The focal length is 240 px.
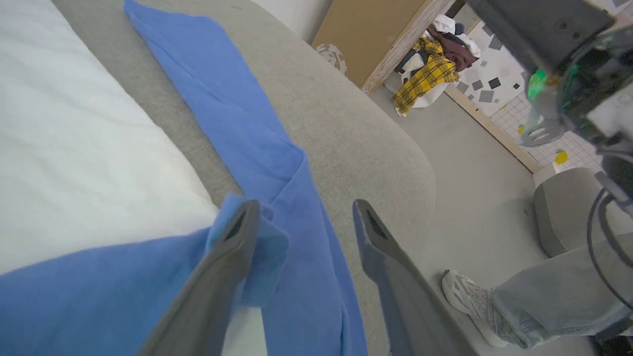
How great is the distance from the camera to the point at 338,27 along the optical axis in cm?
84.6

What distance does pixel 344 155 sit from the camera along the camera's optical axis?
0.24 metres

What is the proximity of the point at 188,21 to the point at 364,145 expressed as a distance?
218mm

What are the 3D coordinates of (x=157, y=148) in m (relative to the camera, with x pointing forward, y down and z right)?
(0.152, -0.015, -0.099)

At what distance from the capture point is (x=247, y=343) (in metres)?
0.13

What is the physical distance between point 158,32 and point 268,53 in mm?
109

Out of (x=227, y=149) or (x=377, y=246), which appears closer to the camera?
(x=377, y=246)

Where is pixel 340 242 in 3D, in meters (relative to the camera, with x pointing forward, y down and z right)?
(0.184, 0.054, 0.020)

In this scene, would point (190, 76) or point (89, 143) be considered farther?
point (190, 76)

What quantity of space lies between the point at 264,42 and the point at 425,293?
0.995 ft

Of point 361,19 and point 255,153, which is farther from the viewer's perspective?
point 361,19

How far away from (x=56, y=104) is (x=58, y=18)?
93mm

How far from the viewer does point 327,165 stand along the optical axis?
0.726ft

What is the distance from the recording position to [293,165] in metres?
0.19

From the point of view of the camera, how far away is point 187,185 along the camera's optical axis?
0.15 meters

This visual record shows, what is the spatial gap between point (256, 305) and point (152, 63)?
0.648 ft

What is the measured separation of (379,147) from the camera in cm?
27.5

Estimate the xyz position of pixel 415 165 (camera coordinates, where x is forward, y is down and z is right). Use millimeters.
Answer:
(287, -7, 119)

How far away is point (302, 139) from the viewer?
0.735ft

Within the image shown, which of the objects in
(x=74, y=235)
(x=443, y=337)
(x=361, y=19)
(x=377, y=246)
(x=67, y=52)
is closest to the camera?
(x=443, y=337)

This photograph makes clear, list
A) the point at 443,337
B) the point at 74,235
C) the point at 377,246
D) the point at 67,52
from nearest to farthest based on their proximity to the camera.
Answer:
the point at 443,337 → the point at 377,246 → the point at 74,235 → the point at 67,52

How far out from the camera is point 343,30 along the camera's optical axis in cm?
84.2

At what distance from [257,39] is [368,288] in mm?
283
